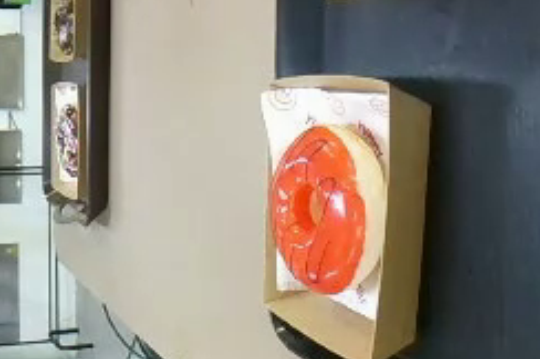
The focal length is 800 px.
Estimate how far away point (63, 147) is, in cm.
105.6
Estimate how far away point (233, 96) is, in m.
0.631
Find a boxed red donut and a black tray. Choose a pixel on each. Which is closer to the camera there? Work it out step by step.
Boxed red donut: pixel (346, 136), depth: about 41.6 cm
Black tray: pixel (534, 54), depth: about 31.9 cm
Comparison: 31.9 < 41.6
Closer: black tray
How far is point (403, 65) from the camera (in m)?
0.409
